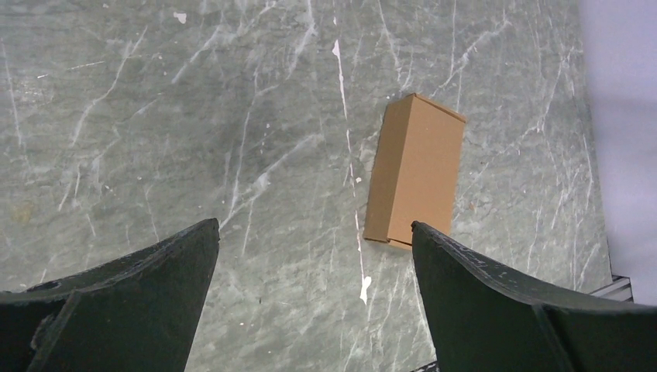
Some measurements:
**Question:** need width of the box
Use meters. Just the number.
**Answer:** 0.105

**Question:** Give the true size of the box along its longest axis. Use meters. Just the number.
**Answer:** 0.183

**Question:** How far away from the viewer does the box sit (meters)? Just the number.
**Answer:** 0.398

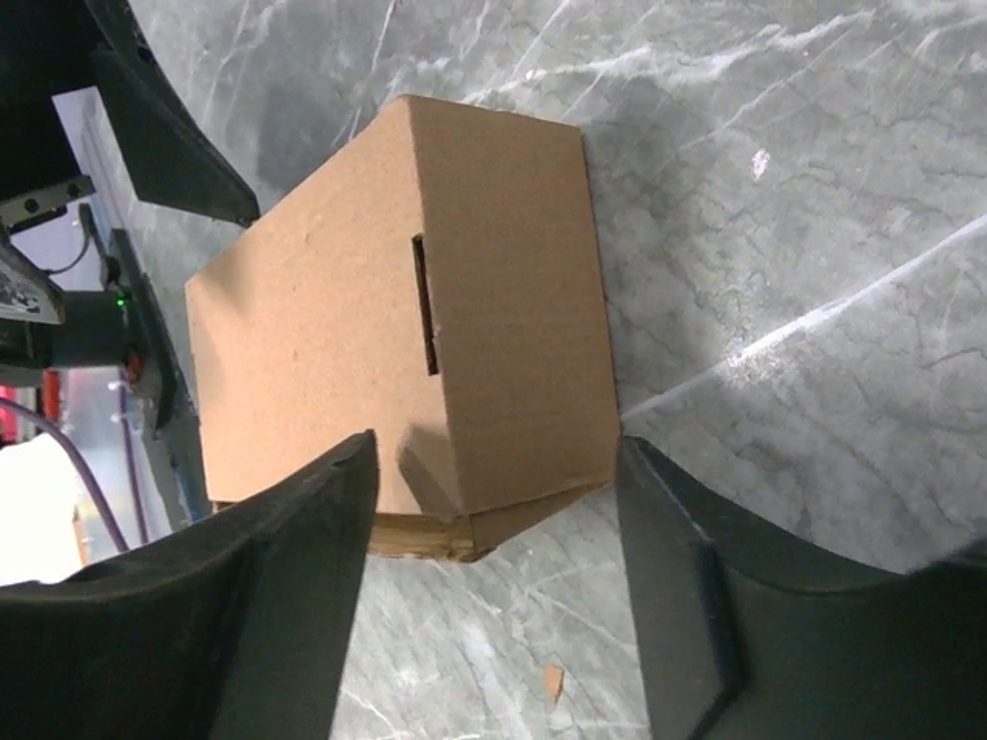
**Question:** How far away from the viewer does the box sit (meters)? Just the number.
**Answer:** 0.149

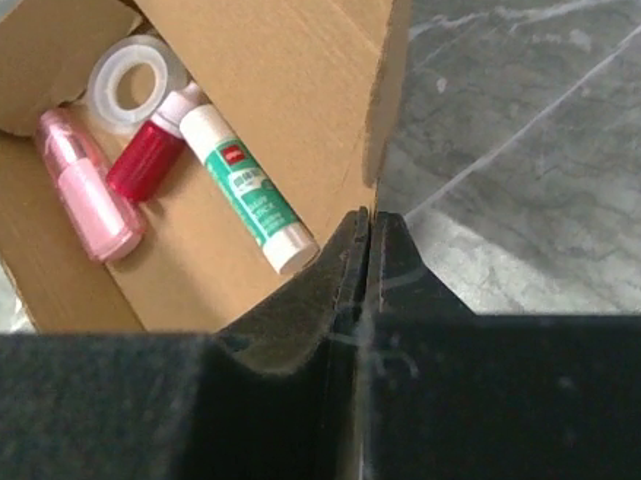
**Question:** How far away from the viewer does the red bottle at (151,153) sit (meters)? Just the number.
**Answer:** 0.275

